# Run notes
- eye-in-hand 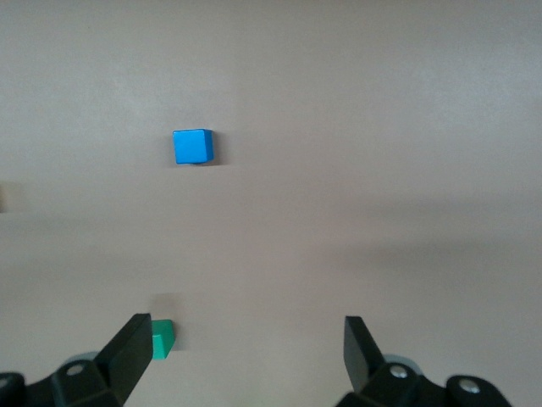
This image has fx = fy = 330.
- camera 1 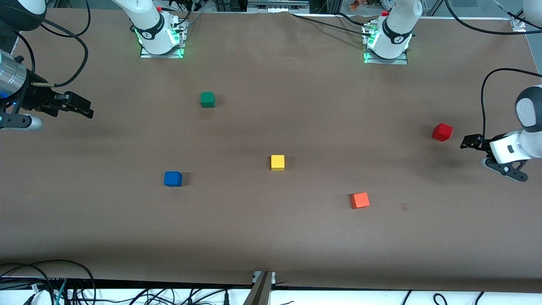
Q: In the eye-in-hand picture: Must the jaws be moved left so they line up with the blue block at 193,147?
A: yes
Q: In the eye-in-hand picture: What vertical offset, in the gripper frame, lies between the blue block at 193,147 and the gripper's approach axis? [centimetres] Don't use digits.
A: up: eleven centimetres
